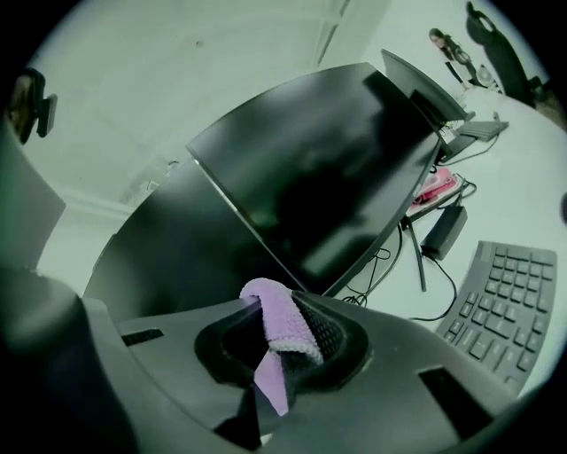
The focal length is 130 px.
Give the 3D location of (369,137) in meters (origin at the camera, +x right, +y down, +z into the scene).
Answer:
(0.173, -0.174, 0.215)

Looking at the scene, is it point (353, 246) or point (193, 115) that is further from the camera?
point (193, 115)

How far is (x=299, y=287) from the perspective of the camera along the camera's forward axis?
0.19m

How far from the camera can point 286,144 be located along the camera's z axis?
0.20 meters

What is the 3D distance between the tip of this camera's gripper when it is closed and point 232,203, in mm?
137

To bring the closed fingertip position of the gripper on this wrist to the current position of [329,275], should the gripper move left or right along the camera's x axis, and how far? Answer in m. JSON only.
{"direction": "right", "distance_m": 0.077}

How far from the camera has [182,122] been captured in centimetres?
172.9

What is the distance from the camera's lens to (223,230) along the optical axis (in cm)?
19.0

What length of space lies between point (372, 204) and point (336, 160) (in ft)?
0.33

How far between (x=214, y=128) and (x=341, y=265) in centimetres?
32.0

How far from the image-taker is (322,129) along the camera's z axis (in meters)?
0.21

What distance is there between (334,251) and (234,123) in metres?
0.28

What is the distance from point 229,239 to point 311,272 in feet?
0.44

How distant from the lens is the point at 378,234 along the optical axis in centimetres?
20.6

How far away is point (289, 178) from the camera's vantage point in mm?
197

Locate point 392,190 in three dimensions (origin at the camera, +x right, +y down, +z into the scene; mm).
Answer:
(208, -66, 213)

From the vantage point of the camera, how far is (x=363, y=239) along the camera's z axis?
203mm

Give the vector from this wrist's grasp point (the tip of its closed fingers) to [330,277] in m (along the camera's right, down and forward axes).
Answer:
(0.079, 0.032, 0.089)

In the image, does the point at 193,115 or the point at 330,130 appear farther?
the point at 193,115

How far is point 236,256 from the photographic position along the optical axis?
189 millimetres

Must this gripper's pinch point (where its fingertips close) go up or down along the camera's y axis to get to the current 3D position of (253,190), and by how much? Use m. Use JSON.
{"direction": "up", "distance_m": 0.104}

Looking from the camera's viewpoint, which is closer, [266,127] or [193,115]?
[266,127]

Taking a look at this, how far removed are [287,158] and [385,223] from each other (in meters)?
0.21

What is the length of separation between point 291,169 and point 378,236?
0.617 feet

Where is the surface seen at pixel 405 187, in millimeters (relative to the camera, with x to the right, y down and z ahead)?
(252, -76, 217)
